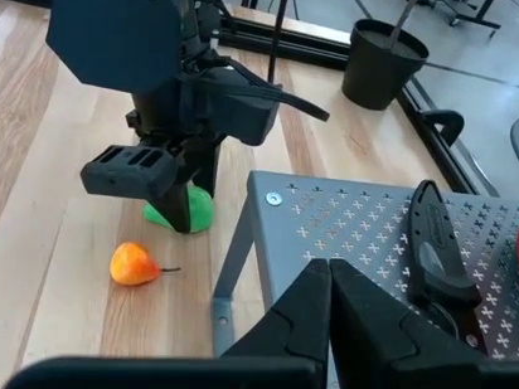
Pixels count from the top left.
Tell me how wide the orange pear-shaped fruit @ (134,267) is.
a) 1.6 centimetres
b) 3.0 centimetres
-> b)
Kindly provide the distance between the black-handled knife @ (442,290) and the orange pear-shaped fruit @ (134,267).
a) 76.1 centimetres
b) 40.5 centimetres
c) 21.6 centimetres
-> c)
How much distance separates the camera from the orange pear-shaped fruit @ (134,267)?
a) 14.8 centimetres
b) 30.1 centimetres
c) 10.4 centimetres
d) 21.1 centimetres
-> b)
Range to the black-handled knife @ (442,290)?
a) 43.0 centimetres
b) 19.7 centimetres
-> b)
